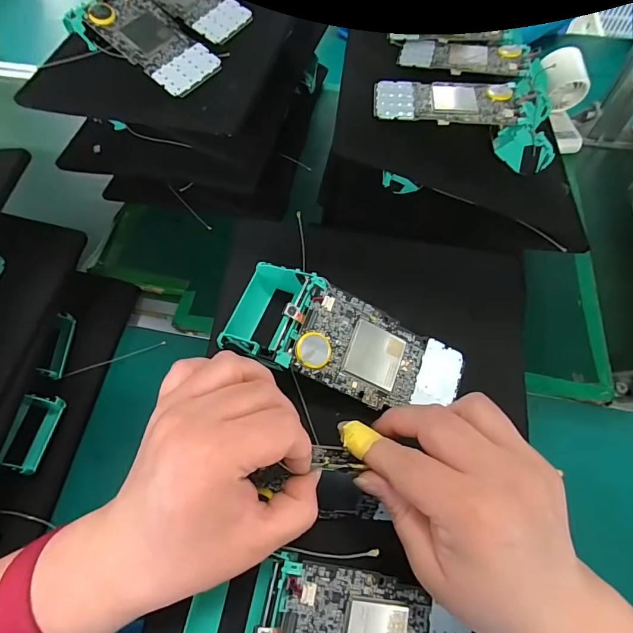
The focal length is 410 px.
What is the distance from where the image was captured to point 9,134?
0.719 metres

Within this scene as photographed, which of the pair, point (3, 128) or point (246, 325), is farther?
point (3, 128)

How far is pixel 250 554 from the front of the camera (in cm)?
19.6

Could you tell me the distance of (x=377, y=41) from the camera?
1.573 ft

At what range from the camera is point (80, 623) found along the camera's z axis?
18.2 cm

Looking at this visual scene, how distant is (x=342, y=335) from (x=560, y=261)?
0.372 meters

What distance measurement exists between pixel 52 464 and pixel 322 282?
0.324 metres

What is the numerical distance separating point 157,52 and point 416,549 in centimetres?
47.9

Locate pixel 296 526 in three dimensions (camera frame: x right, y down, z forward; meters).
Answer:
(-0.010, 0.105, 0.206)

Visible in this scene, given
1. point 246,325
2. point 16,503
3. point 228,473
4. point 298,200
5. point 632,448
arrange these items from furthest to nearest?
point 298,200
point 632,448
point 16,503
point 246,325
point 228,473

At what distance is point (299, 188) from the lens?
0.573 metres

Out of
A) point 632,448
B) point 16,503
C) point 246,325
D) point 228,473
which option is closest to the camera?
point 228,473

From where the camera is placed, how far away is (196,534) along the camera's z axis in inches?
7.09

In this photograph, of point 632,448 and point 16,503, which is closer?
point 16,503

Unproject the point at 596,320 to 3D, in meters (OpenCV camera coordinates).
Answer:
(0.315, 0.005, 0.462)

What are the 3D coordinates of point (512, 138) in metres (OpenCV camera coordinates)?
(0.181, -0.164, 0.379)

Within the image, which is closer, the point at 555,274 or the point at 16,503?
the point at 16,503

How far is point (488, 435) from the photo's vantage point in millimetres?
204

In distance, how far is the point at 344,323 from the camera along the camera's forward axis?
0.294m

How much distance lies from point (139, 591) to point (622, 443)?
45.7 cm

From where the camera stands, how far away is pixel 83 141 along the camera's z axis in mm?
507

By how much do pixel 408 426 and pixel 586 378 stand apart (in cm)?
31.5

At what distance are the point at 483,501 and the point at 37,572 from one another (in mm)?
209
